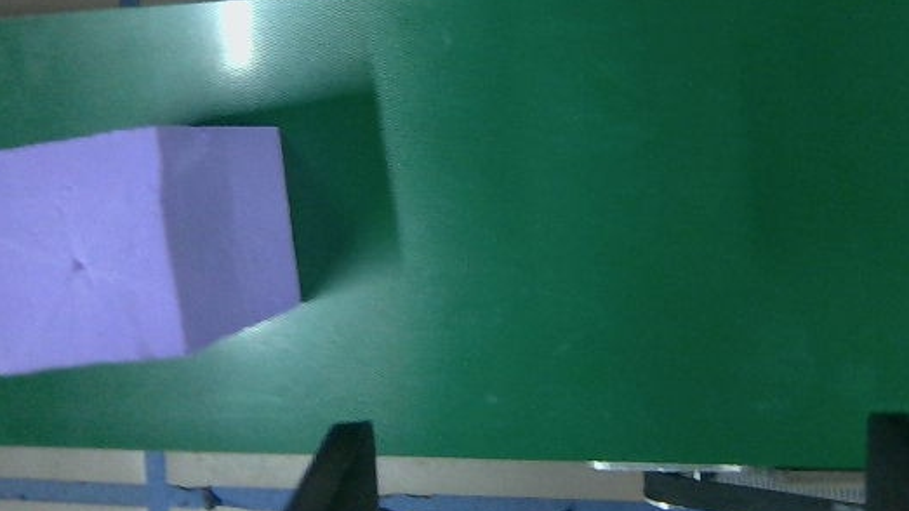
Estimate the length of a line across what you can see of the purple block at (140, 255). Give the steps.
Actual size ≈ 6.2 cm
Endpoints: (127, 131), (151, 359)
Size in pixels = √((151 - 127)² + (359 - 131)²) = 229 px
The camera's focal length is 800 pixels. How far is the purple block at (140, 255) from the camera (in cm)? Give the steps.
Depth = focal length · actual size / size in pixels = 800 · 6.2 / 229 = 21.7 cm
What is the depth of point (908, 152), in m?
0.230
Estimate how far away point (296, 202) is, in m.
0.259
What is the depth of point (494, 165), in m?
0.251
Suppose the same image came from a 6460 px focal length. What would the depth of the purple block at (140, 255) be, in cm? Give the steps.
Depth = focal length · actual size / size in pixels = 6460 · 6.2 / 229 = 174.9 cm
